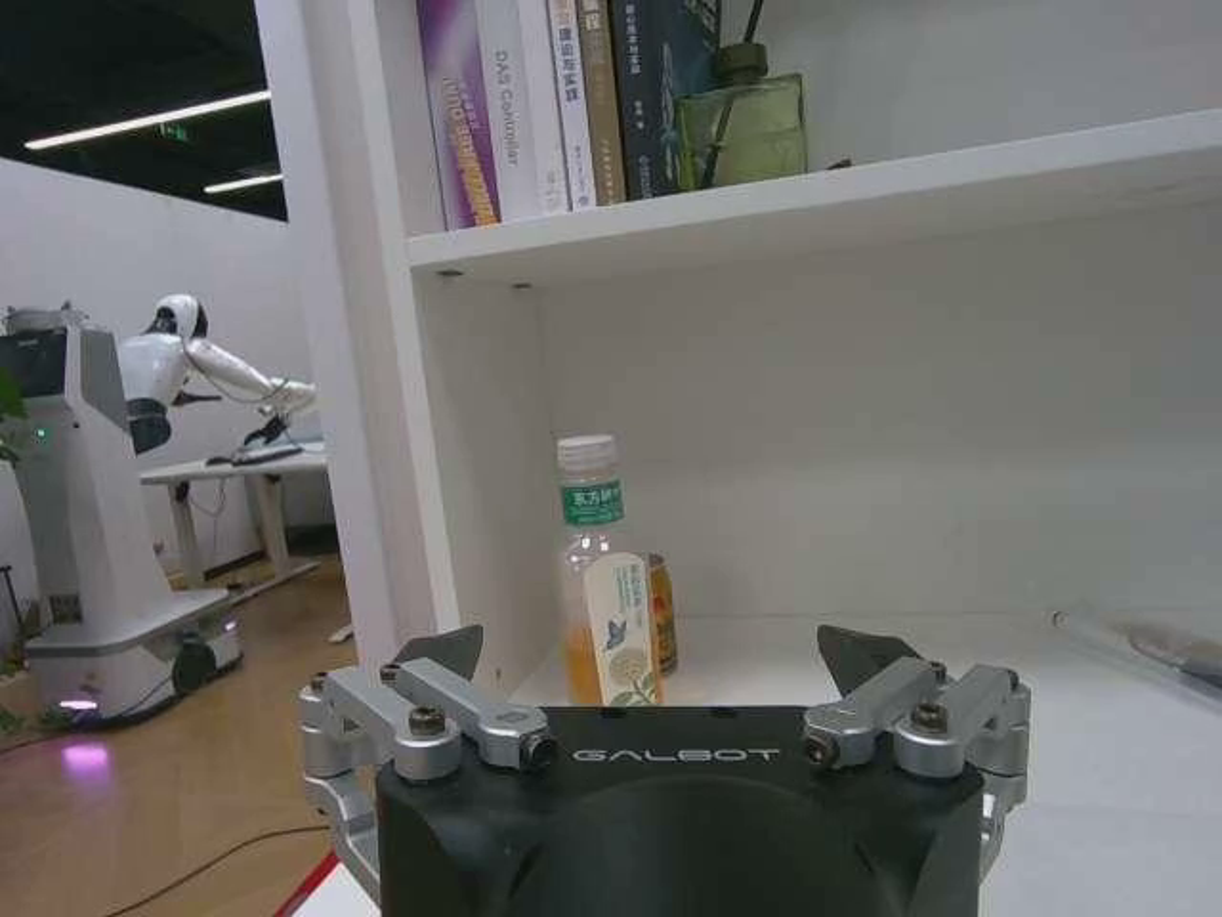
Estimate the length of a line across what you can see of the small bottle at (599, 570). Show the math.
Real size ≈ 5.9 cm
Endpoints: (560, 574), (647, 567)
Size in the image = √((647 − 560)² + (574 − 567)²) = 87 px
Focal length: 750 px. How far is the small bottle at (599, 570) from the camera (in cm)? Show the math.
Depth = focal length × real size ÷ size in the image = 750 × 5.9 ÷ 87 = 50.9 cm
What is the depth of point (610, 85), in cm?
48.7
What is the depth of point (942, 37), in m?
0.598
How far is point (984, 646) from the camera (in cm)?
59.1
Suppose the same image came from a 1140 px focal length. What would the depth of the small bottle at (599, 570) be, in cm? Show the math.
Depth = focal length × real size ÷ size in the image = 1140 × 5.9 ÷ 87 = 77.3 cm
